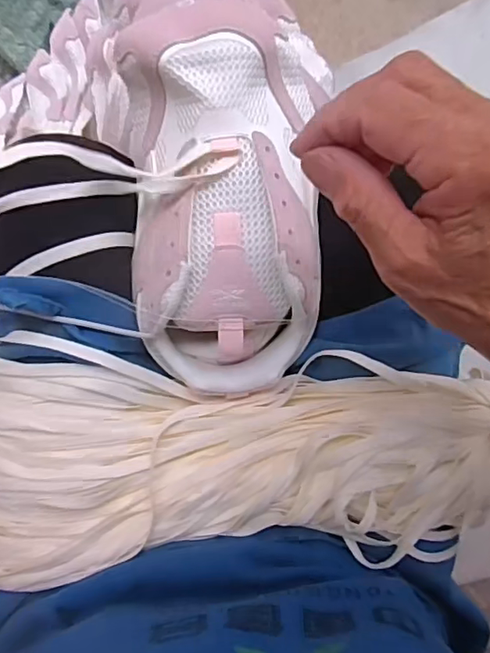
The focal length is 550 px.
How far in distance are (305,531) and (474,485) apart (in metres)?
0.117

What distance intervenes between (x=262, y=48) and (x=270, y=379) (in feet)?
0.641

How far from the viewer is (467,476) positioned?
359mm

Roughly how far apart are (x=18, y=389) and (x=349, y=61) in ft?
2.181

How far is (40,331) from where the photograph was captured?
0.337m

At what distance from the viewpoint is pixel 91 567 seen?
348 mm

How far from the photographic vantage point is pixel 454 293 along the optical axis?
7.97 inches

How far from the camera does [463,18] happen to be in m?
0.815

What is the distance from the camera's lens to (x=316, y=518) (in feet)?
1.141

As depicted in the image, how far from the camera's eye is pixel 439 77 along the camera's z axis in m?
0.207

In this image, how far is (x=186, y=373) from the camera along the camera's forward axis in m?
0.361

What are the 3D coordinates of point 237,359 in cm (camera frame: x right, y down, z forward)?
(-0.6, 2.3, 37.6)

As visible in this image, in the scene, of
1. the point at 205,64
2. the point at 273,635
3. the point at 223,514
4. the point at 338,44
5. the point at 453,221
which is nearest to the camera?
the point at 453,221

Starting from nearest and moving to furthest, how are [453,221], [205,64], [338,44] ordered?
1. [453,221]
2. [205,64]
3. [338,44]

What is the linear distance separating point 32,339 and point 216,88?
17.9cm

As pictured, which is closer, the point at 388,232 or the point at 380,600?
the point at 388,232

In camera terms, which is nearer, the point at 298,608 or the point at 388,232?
the point at 388,232

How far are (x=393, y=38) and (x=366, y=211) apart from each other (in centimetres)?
71.2

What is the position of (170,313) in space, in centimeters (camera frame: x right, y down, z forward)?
(-4.4, -0.7, 33.0)

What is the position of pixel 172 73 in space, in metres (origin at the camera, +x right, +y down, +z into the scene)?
(-0.040, -0.138, 0.316)

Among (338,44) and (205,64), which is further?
(338,44)

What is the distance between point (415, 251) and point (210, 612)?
8.70 inches

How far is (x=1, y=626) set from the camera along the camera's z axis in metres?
0.357
